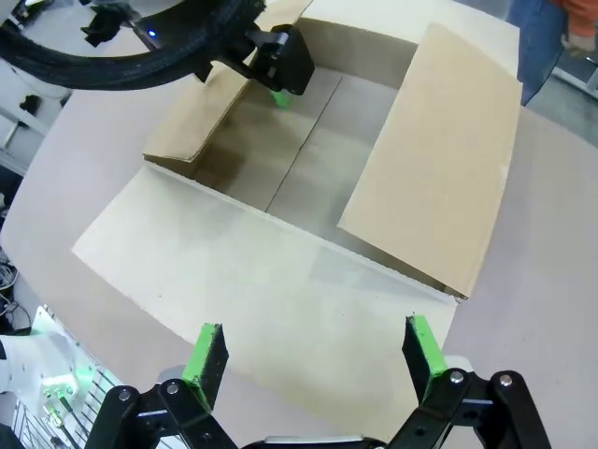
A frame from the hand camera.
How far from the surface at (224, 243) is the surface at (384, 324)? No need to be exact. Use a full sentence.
A string stretched from the surface at (384, 324) to the surface at (224, 243) would measure 147 millimeters.
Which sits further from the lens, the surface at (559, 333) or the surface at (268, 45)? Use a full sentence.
Measured from the camera, the farther of the surface at (268, 45) and the surface at (559, 333) is the surface at (559, 333).
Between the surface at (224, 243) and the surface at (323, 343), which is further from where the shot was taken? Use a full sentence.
In terms of distance to the camera, between the surface at (323, 343) and the surface at (224, 243) the larger belongs to the surface at (224, 243).
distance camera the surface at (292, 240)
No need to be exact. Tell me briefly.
The surface at (292, 240) is at a depth of 283 millimeters.
